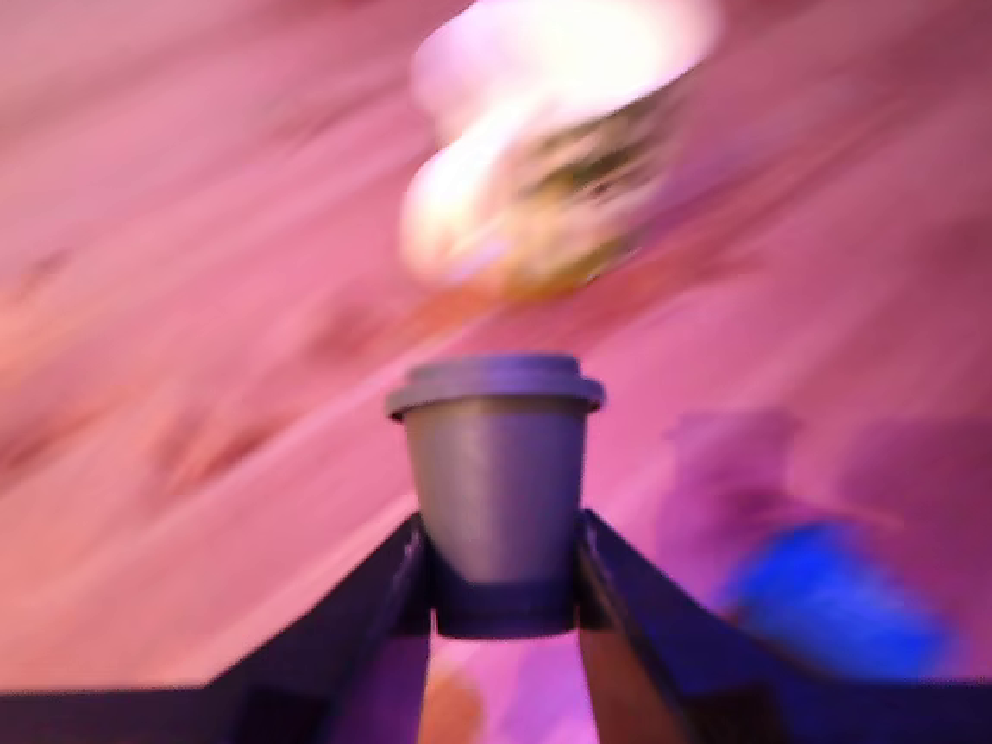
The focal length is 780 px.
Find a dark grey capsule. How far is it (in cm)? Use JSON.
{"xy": [497, 480], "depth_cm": 10.7}
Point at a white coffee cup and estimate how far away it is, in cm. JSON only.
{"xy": [559, 114], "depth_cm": 23.8}
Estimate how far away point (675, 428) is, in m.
0.259
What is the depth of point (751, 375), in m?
0.271
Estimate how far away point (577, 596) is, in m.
0.111
